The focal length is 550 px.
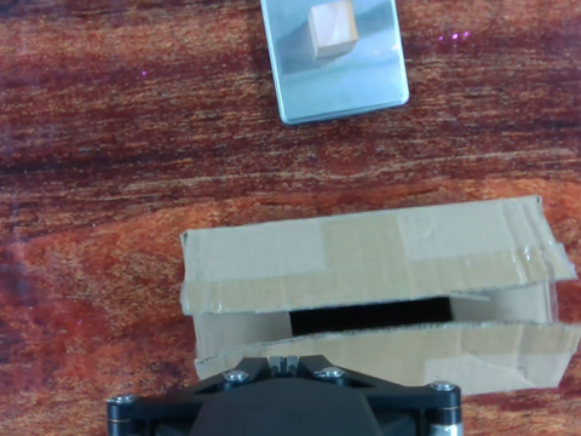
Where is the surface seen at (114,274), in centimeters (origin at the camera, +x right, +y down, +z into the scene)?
(-15.0, 4.8, 46.5)

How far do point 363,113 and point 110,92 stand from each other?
21.2 cm

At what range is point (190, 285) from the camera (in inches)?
11.76

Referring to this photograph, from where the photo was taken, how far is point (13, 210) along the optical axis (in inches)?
18.20

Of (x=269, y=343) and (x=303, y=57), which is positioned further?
(x=303, y=57)

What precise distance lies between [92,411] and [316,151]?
294 millimetres

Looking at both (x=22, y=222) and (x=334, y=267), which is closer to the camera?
(x=334, y=267)

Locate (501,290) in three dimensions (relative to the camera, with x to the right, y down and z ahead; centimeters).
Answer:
(11.1, 3.8, 28.8)

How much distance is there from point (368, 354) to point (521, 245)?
103 mm

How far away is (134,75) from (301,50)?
0.14m

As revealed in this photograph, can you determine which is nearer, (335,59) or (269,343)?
(269,343)

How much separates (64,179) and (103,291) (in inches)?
3.91

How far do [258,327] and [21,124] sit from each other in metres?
0.29

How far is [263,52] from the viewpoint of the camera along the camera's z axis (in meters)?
0.46

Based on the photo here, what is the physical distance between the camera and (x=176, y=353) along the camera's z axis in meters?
0.47

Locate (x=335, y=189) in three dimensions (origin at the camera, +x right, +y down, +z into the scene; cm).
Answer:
(3.8, -2.4, 46.3)

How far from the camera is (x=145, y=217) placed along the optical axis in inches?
18.23

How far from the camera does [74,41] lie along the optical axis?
1.498 feet

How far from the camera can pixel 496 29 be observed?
0.46 m

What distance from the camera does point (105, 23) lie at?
1.497ft

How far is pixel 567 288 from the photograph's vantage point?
467mm
